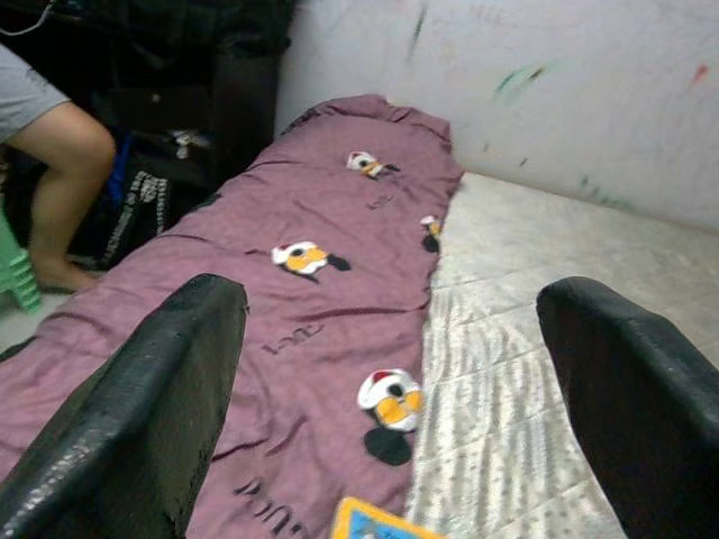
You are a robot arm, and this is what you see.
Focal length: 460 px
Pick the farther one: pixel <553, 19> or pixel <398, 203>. Pixel <553, 19>
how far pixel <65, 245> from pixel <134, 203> Approx. 18.5 cm
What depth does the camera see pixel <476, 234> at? Approx. 101.4 cm
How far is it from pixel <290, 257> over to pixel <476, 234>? Approx. 44.9 cm
